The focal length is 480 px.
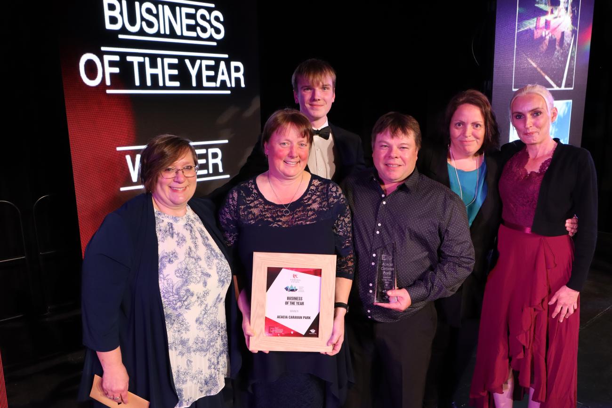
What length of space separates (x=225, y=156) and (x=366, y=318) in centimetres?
201

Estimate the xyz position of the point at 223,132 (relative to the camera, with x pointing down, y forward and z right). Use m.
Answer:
(-0.58, 3.86, -0.66)

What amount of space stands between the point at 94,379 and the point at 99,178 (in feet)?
5.01

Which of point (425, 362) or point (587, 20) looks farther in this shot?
point (587, 20)

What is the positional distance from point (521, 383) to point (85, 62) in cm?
325

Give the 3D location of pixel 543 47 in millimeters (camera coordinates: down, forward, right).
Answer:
(-1459, 4484, 2217)

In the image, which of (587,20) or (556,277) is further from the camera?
(587,20)

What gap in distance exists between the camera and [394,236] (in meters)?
2.27

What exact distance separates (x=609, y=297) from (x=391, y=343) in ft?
13.6

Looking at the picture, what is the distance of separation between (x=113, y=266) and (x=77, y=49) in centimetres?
173

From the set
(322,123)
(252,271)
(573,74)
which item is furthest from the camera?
(573,74)

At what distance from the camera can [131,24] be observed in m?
3.20

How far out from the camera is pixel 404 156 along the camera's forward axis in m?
2.26

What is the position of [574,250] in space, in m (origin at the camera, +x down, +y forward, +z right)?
(0.26, 2.69, 1.50)

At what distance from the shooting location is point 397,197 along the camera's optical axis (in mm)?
2293

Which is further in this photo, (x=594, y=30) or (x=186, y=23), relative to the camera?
(x=594, y=30)

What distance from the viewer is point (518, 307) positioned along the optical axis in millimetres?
2740

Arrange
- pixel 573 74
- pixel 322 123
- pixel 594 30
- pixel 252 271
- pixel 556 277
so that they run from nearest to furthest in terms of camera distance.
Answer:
pixel 252 271
pixel 556 277
pixel 322 123
pixel 573 74
pixel 594 30

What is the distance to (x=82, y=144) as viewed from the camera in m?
3.04

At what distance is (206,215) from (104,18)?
1.69 m

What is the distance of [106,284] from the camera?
1913 millimetres

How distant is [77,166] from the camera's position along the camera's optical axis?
304 centimetres

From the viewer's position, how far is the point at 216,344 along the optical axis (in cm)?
220
